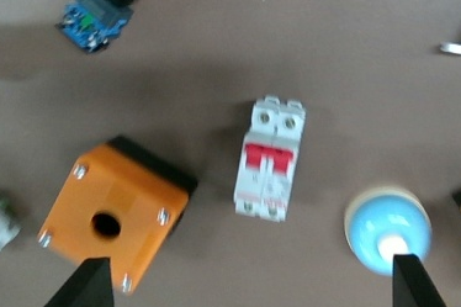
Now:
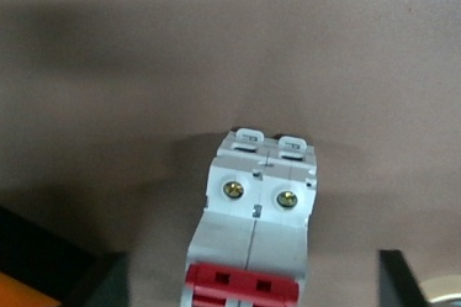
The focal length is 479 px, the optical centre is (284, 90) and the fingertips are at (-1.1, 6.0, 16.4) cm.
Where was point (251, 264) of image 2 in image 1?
[273, 145]
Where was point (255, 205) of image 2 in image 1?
[275, 126]
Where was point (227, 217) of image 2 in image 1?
[261, 131]
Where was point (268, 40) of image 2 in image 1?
[283, 52]
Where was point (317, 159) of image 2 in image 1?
[307, 116]
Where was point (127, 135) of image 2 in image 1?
[207, 101]
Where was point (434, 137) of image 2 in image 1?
[370, 105]
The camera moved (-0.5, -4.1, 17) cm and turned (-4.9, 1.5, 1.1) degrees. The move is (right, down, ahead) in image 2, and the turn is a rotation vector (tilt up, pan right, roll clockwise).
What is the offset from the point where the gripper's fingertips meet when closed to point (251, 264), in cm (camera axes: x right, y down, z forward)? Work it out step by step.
Match in image 1: (273, 145)
Lens distortion: small
Without the rotation = (273, 145) rotated by (4.9, -1.5, -1.1) degrees = (261, 104)
Disparity in y = 104 - 264 = -160 px
Pixels from centre = 104 - 90 = 14 px
Depth = (focal length * move down - pixels from centre * move ahead) / disparity = (479 * (-4.1) - 14 * 17) / (-160) = (-1963.9 - 238) / (-160) = -2201.9 / (-160) = 13.8 cm
Right of the camera = (x - centre x) * depth / focal length = (251 - 284) * 13.8 / 479 = -1.0 cm
Down from the camera = (y - centre y) * depth / focal length = (264 - 90) * 13.8 / 479 = 5.0 cm
From the fingertips = (right, down, depth) - fingertips = (-1.0, 5.0, 13.8) - (-1.1, 6.0, 16.4) = (0.1, -1.0, -2.6) cm
Between the fingers? maybe
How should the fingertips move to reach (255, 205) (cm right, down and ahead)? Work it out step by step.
Match in image 1: (275, 126)
Lens distortion: small
Without the rotation = (275, 126) rotated by (4.9, -1.5, -1.1) degrees = (263, 85)
Disparity in y = 85 - 205 = -120 px
Pixels from centre = 85 - 90 = -5 px
Depth = (focal length * move down - pixels from centre * move ahead) / disparity = (479 * (-4.1) - (-5) * 17) / (-120) = (-1963.9 - (-85)) / (-120) = -1878.9 / (-120) = 15.7 cm
Right of the camera = (x - centre x) * depth / focal length = (255 - 284) * 15.7 / 479 = -1.0 cm
Down from the camera = (y - centre y) * depth / focal length = (205 - 90) * 15.7 / 479 = 3.8 cm
From the fingertips = (right, down, depth) - fingertips = (-1.0, 3.8, 15.7) - (-1.1, 6.0, 16.4) = (0.1, -2.2, -0.7) cm
Between the fingers? no
